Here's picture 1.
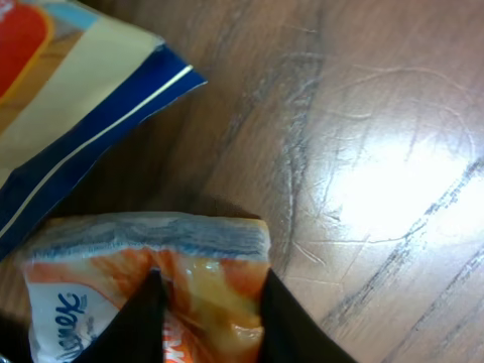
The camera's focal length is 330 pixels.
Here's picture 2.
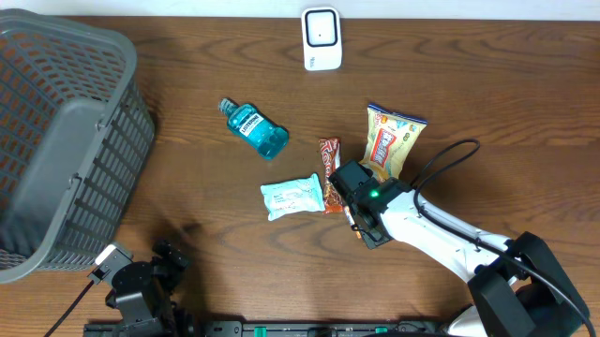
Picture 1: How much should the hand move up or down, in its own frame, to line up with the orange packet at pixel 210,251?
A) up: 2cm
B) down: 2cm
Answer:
A
